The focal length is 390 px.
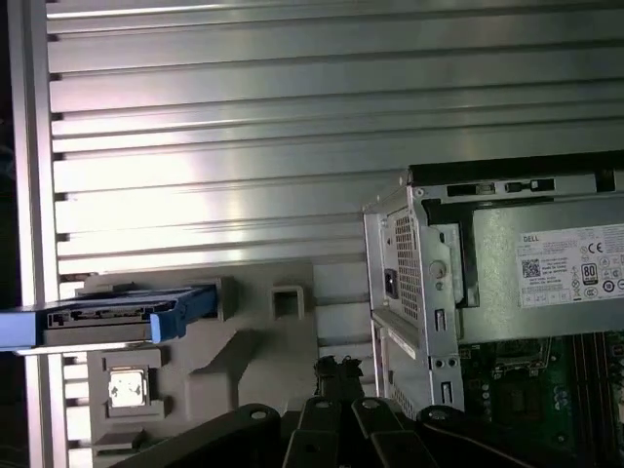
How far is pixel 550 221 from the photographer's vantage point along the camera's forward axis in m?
0.218

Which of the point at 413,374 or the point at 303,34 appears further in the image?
the point at 303,34

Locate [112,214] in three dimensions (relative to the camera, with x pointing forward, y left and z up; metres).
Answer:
(0.370, 0.192, 0.023)

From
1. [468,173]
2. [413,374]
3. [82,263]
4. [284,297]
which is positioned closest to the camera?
[468,173]

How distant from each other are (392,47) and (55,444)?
0.502 metres

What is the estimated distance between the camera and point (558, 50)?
0.383m

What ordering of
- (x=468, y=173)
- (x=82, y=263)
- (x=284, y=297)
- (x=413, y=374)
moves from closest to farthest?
1. (x=468, y=173)
2. (x=413, y=374)
3. (x=284, y=297)
4. (x=82, y=263)

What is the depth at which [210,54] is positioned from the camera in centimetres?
37.6

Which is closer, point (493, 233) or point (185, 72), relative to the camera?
point (493, 233)

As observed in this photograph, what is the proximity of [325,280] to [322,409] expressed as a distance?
260mm

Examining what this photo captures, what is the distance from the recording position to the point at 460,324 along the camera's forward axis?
21.6cm

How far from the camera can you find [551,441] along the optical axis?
0.353 m

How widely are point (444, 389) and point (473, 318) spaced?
0.143 ft

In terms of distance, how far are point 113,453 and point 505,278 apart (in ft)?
1.135

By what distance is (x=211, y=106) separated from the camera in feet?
1.229

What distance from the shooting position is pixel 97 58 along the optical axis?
37.5 cm

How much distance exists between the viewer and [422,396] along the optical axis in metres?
0.216

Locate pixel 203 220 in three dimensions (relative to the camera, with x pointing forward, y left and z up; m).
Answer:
(0.371, 0.104, 0.017)

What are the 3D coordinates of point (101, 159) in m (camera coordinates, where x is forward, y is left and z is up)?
(0.371, 0.204, 0.077)

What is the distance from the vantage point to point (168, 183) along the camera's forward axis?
37.1 cm

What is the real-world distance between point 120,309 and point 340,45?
31.3 centimetres

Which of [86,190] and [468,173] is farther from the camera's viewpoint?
[86,190]

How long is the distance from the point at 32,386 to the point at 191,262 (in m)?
0.190
